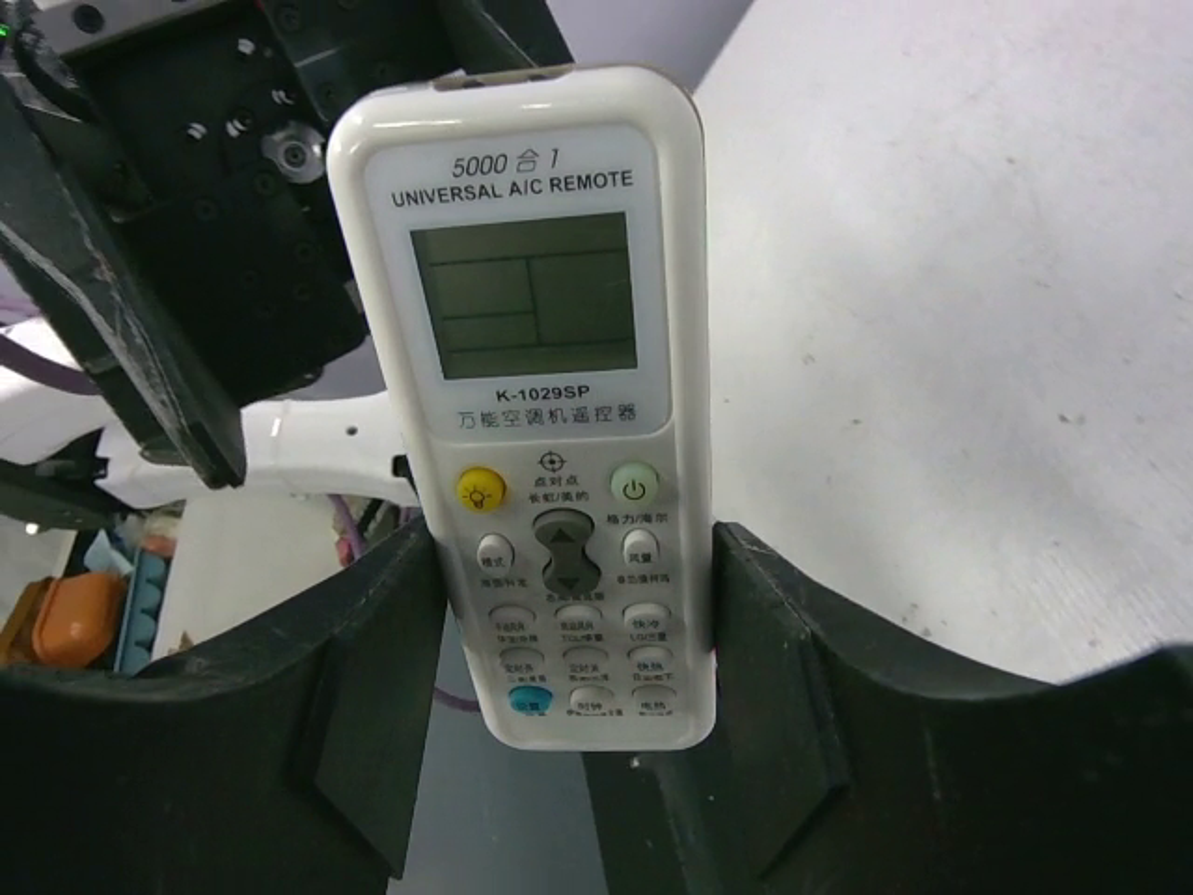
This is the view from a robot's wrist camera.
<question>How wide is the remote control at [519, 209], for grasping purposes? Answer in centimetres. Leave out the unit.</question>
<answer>4.7</answer>
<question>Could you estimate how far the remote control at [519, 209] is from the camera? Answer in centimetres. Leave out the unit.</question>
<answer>9.4</answer>
